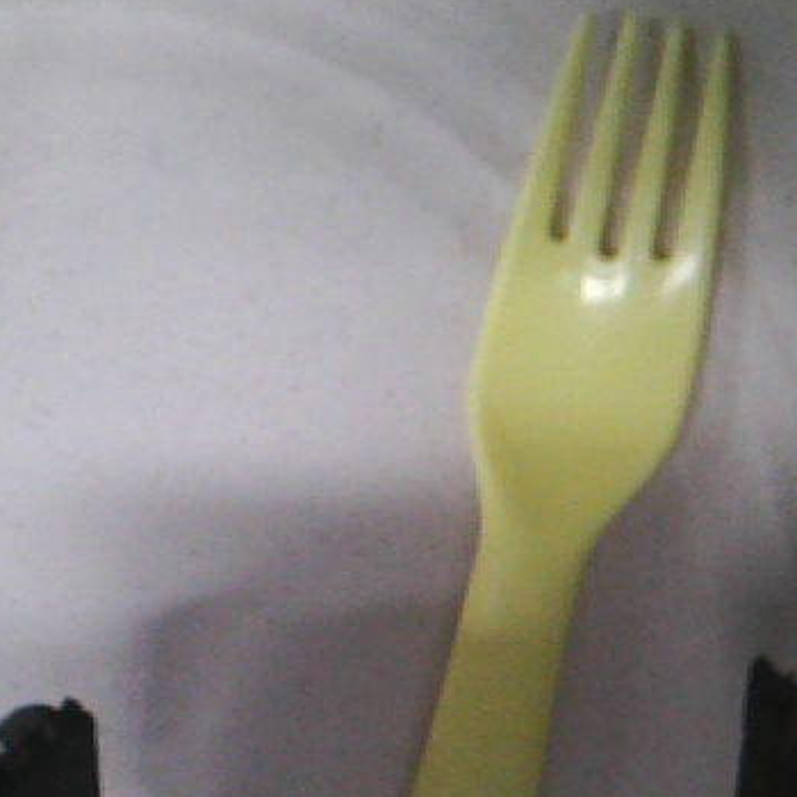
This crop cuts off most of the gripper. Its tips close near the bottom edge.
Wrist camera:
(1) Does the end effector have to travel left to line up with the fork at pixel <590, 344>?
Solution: No
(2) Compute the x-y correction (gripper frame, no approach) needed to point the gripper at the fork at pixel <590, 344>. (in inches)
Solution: right by 0.8, up by 1.5
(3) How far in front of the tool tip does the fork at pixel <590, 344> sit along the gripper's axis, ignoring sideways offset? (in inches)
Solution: 1.2
